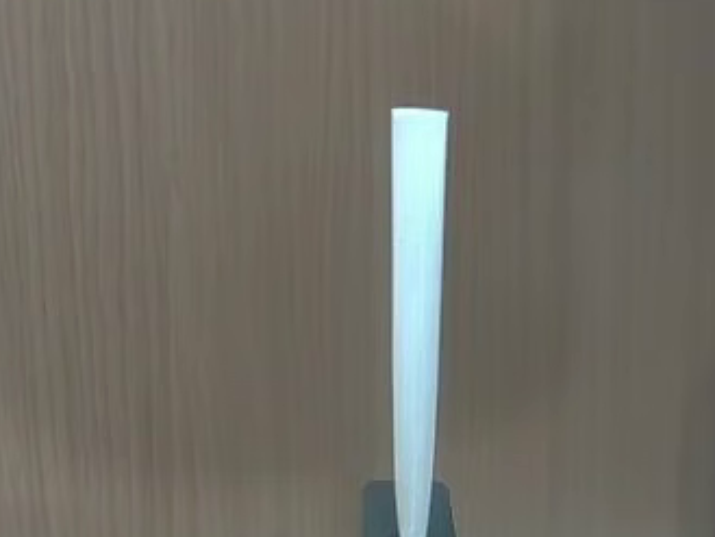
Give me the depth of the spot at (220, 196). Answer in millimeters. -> 359 mm
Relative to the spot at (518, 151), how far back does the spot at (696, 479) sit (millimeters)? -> 215 mm
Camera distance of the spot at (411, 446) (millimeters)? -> 152 mm
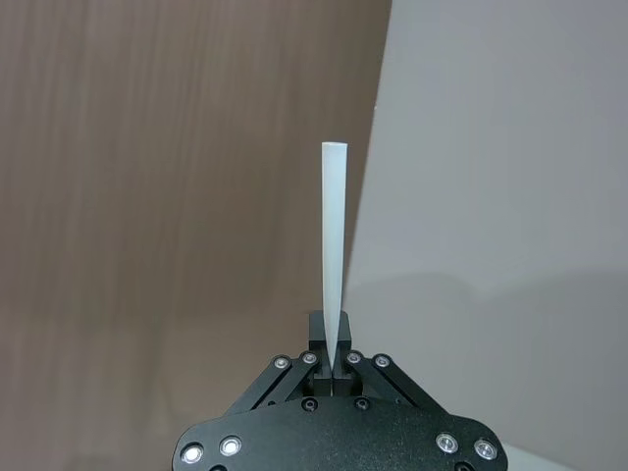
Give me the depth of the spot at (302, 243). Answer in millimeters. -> 658 mm
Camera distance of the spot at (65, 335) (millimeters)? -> 327 mm
